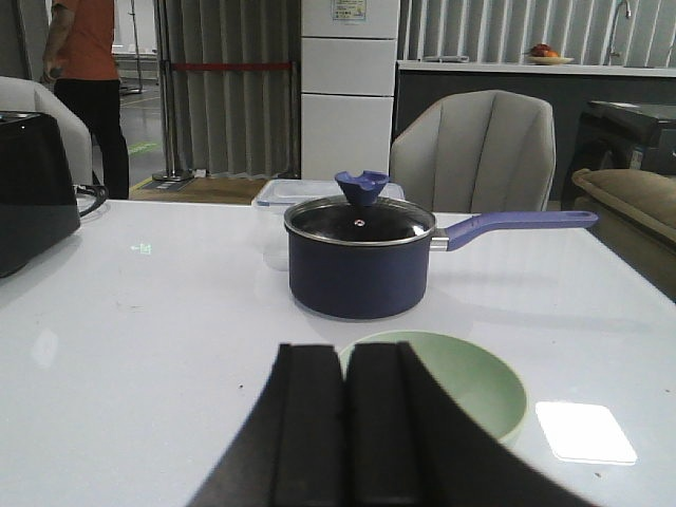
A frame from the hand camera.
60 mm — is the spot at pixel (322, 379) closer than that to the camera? No
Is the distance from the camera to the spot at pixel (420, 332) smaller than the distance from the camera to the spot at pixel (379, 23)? Yes
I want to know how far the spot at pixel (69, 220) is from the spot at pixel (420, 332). Approximately 536 mm.
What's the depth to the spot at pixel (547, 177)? Looks like 1376 mm.
